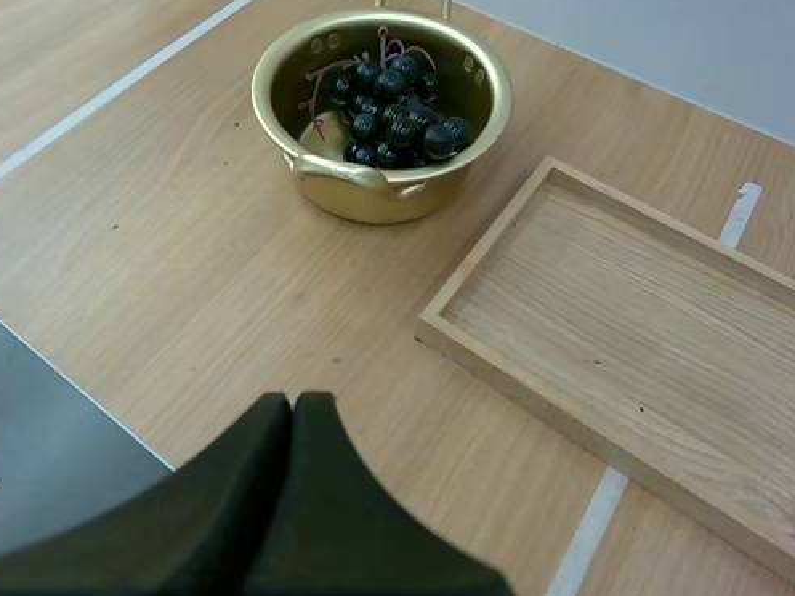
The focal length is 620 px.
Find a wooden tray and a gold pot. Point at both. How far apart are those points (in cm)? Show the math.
Wooden tray: at (717, 380), depth ≈ 35.0 cm
Gold pot: at (475, 93), depth ≈ 42.8 cm
Gap across the image ≈ 22.1 cm
Depth gap = 42.8 − 35.0 = 7.8 cm
Total distance = √(gap across the image² + depth gap²) = √(22.1² + 7.8²) = 23.4 cm
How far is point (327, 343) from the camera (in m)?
0.37
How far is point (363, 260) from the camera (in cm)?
40.5
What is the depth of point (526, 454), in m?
0.33
